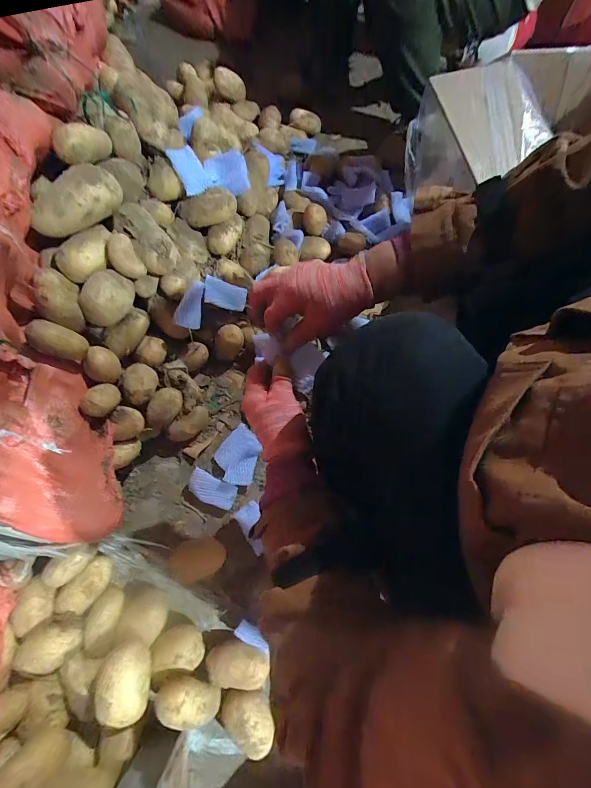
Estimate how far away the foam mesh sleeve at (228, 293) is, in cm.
72.9
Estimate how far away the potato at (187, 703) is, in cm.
51.6
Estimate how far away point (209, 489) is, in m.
0.663
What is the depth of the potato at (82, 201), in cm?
56.0
